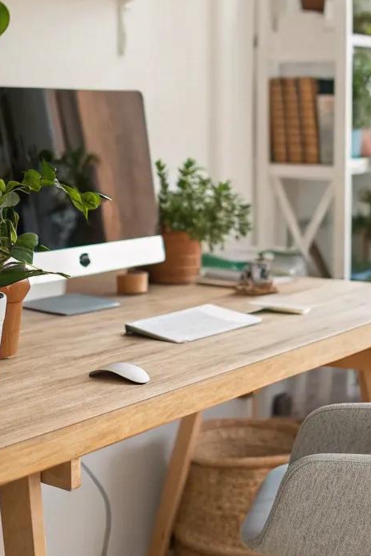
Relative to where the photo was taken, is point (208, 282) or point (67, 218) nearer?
point (67, 218)

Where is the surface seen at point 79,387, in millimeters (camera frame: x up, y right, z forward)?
(-165, -162, 1592)

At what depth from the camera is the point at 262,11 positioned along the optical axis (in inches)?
117

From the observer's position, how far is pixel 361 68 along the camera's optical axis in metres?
3.16

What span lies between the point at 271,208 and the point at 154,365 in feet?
4.79

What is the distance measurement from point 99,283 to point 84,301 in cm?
23

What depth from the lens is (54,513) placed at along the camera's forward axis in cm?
244

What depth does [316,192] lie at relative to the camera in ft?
10.9

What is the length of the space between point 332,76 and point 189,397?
174 centimetres

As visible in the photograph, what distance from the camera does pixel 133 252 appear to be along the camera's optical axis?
2.28m

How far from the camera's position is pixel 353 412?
6.63ft

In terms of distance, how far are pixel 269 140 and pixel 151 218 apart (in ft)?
2.76

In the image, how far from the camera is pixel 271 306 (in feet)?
7.29

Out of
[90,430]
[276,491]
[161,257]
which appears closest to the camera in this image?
[90,430]

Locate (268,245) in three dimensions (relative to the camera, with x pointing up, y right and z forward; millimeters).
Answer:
(99, 252, 3137)

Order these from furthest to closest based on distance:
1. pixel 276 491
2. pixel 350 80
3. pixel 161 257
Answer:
1. pixel 350 80
2. pixel 161 257
3. pixel 276 491

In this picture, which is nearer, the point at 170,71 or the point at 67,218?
the point at 67,218

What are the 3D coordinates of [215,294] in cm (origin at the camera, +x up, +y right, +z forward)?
(-4, 7, 238)

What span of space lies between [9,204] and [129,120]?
0.79 m

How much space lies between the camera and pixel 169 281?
2487 millimetres

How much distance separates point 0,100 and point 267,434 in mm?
1210

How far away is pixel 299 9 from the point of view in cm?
314
